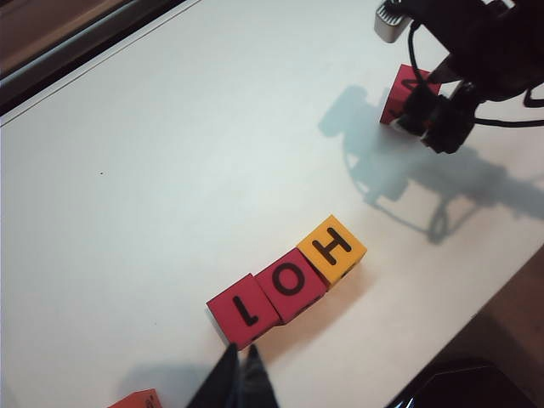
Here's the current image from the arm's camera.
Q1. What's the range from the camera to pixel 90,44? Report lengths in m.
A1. 0.575 m

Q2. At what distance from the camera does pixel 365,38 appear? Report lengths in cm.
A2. 54.8 cm

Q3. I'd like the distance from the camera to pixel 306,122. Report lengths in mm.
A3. 502 mm

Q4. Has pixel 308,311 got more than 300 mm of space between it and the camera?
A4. yes

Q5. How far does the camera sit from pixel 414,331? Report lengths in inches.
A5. 15.8 in

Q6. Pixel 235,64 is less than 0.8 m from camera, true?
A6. yes

